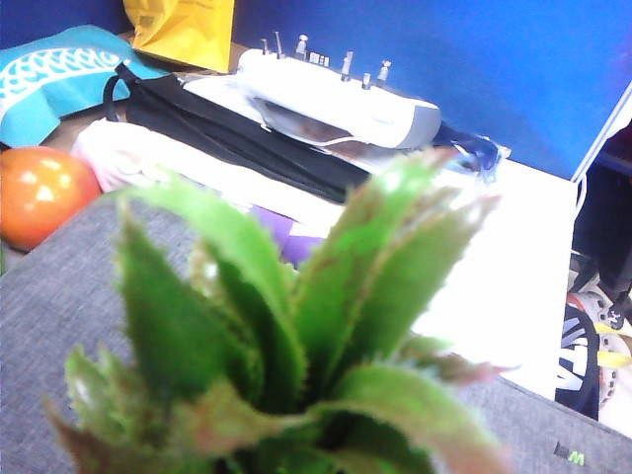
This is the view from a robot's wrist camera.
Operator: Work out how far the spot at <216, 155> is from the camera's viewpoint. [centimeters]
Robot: Maybe 36.6 centimeters.
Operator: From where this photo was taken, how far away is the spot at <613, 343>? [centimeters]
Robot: About 75.4 centimeters from the camera.
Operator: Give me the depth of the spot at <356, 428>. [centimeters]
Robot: Roughly 8.8 centimeters from the viewpoint.
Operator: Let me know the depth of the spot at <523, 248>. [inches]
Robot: The camera is 16.1 inches from the spot at <523, 248>.
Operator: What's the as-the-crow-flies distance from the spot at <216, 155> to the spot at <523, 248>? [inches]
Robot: approx 11.2 inches
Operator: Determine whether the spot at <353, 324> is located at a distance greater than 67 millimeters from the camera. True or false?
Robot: true
